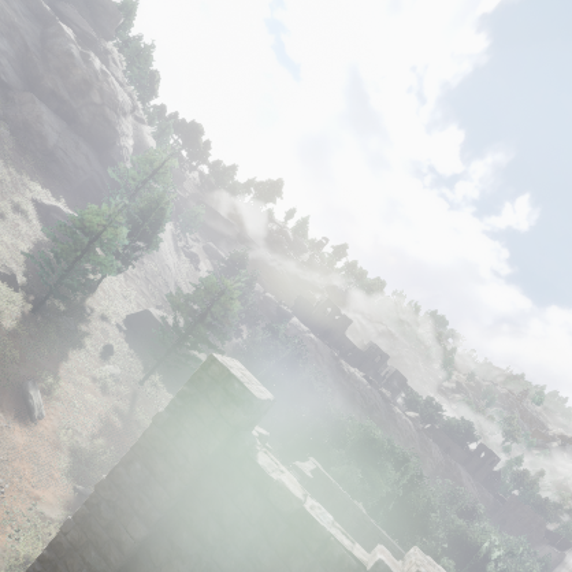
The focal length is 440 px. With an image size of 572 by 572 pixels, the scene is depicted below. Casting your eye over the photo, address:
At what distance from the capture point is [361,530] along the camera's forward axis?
107ft

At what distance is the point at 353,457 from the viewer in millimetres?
44545

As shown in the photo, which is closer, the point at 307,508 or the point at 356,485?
the point at 307,508

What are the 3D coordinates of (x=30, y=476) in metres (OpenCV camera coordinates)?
(-11.78, 8.90, 19.86)

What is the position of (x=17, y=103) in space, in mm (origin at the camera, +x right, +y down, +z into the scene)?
(-27479, -18383, 48121)

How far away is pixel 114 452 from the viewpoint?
25.2 metres

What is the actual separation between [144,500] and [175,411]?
1.66 meters

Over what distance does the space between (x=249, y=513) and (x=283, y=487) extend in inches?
31.4

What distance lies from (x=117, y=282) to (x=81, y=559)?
42301 millimetres

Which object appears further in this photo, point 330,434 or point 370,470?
point 330,434

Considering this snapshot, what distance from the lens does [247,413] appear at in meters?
7.68

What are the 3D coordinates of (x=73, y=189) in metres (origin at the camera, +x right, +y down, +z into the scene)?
(-23.78, -10.50, 51.41)

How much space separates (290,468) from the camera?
30626 millimetres

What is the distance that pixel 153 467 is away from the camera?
25.5 ft

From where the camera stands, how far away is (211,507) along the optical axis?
7.70 metres

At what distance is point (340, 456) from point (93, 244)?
2859 centimetres

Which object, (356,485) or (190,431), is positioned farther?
(356,485)

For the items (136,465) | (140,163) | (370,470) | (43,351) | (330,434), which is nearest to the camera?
(136,465)

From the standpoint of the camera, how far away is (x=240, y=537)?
740 centimetres

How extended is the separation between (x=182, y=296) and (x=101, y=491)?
27.1 meters

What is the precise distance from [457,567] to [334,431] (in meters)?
25.8

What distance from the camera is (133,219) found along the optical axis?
38.6 meters

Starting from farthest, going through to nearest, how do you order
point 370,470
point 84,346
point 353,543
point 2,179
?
point 370,470 > point 2,179 > point 84,346 > point 353,543
